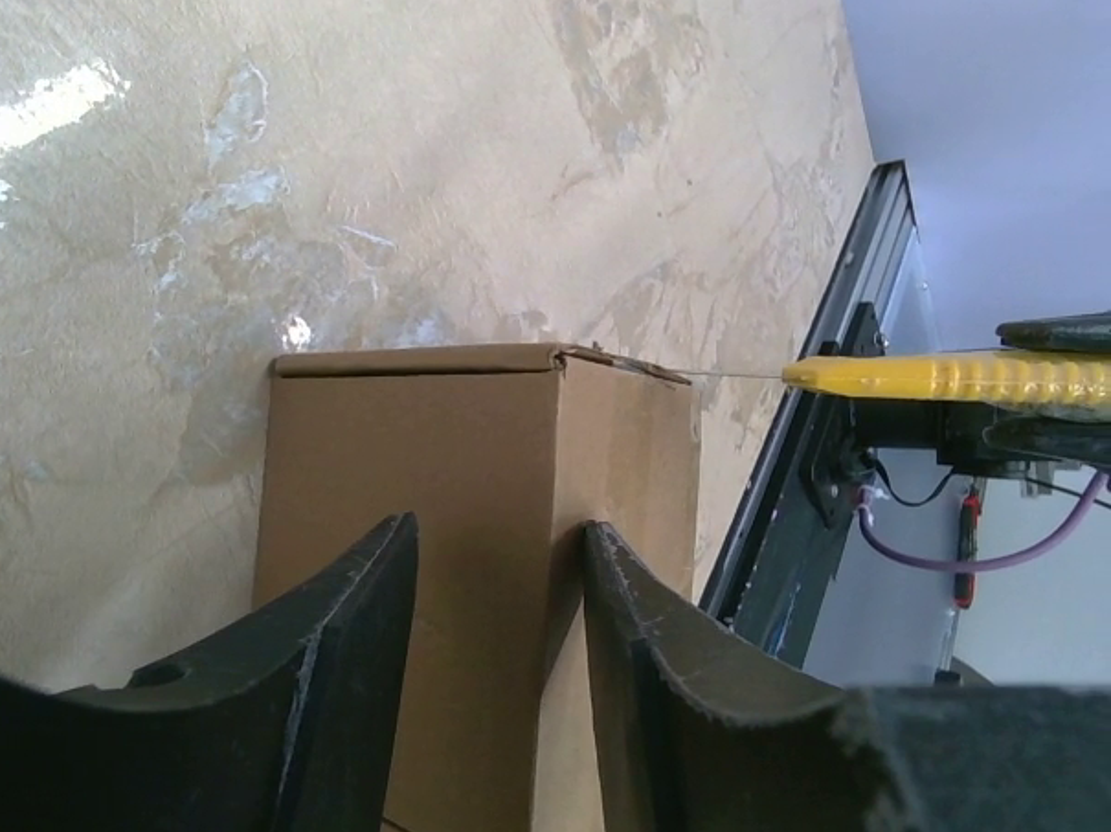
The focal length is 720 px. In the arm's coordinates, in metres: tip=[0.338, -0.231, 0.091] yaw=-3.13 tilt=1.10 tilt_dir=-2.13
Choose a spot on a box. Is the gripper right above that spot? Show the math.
Box: pixel (513, 443)
Spot straight below the gripper: (495, 531)
Error right in the picture ≈ -0.002 m
Error up in the picture ≈ 0.019 m
Picture right, in the arm's axes = (cos(yaw), sin(yaw)) = (cos(-3.13), sin(-3.13)) = (-1.000, -0.012)
Picture up, in the arm's axes = (-sin(yaw), cos(yaw)) = (0.012, -1.000)
Move = error right × picture right + error up × picture up = -0.002 × (-1.000, -0.012) + 0.019 × (0.012, -1.000) = (0.002, -0.019) m
Target = tip + move = (0.338, -0.231) + (0.002, -0.019) = (0.340, -0.250) m
Length of the move = √(0.002² + (-0.019)²) = 0.019 m
Lined up (within 0.02 m)? 0.019 < 0.02, so yes
